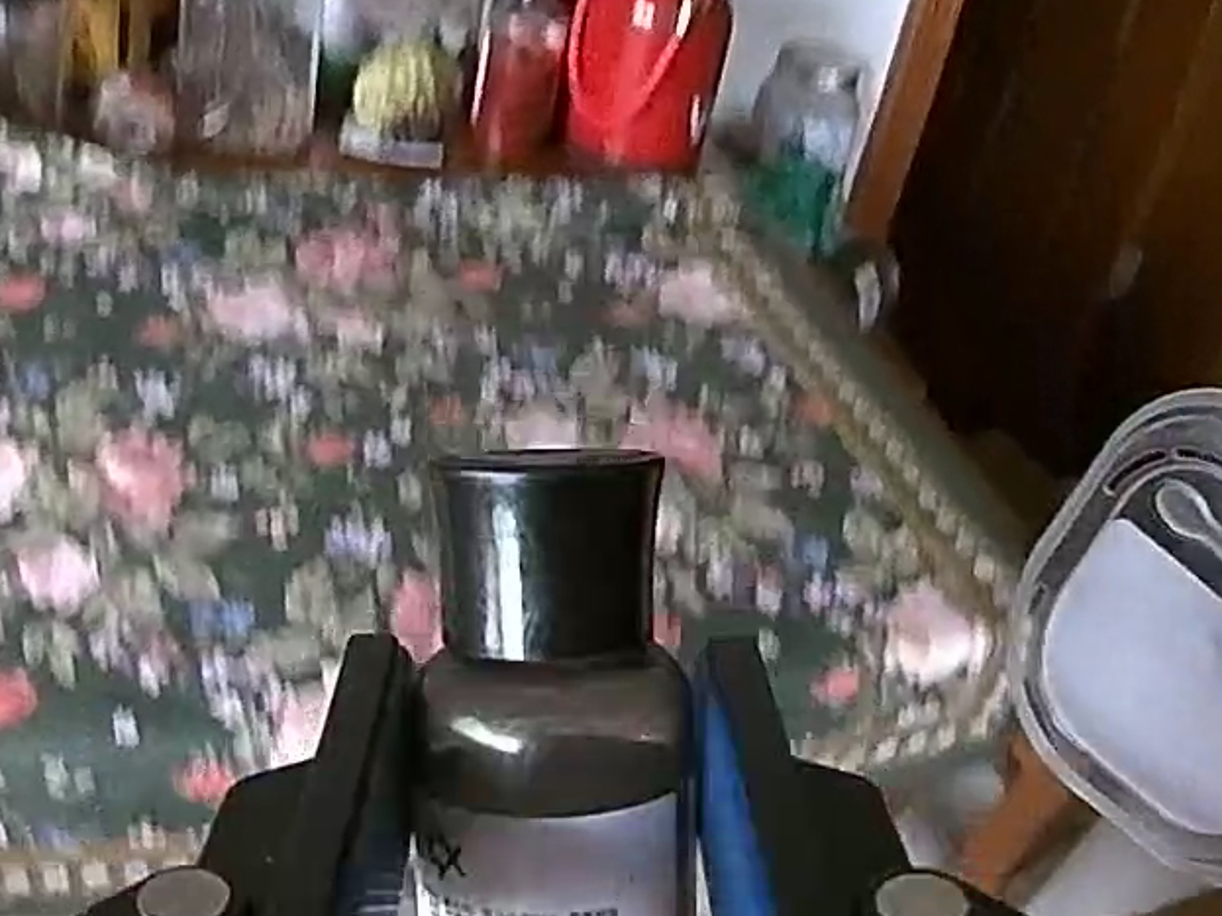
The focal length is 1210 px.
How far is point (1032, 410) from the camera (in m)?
2.111
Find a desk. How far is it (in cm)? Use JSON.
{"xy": [165, 483], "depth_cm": 50.8}
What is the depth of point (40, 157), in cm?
63.0
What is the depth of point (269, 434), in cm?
54.6
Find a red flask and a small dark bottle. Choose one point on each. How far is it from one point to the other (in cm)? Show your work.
Red flask: pixel (646, 32), depth ≈ 75.2 cm
Small dark bottle: pixel (552, 836), depth ≈ 10.1 cm
Difference across the image ≈ 26.6 cm
Depth difference = 75.2 - 10.1 = 65.1 cm
Total distance = √(difference across the image² + depth difference²) = √(26.6² + 65.1²) = 70.3 cm
